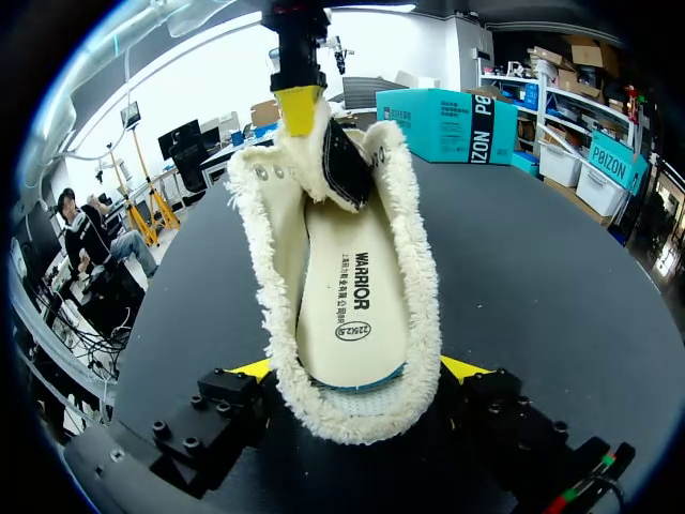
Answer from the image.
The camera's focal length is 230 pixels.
Q1. I'd like the distance from the camera to the spot at x=471, y=207. I need it in millimetres. Roughly is fine.
A1. Roughly 237 millimeters

Q2. How far off is the insole at x=353, y=305 from whoever took this picture? I need it in millimetres. Roughly is fine.
A2. Roughly 109 millimeters

Q3. So how far away from us is the spot at x=291, y=450 in this picture? I need it in millimetres. Roughly is fine.
A3. Roughly 83 millimeters

Q4. Find which of the spot at x=324, y=318 and the spot at x=242, y=135 lies farther from the camera.
A4. The spot at x=242, y=135

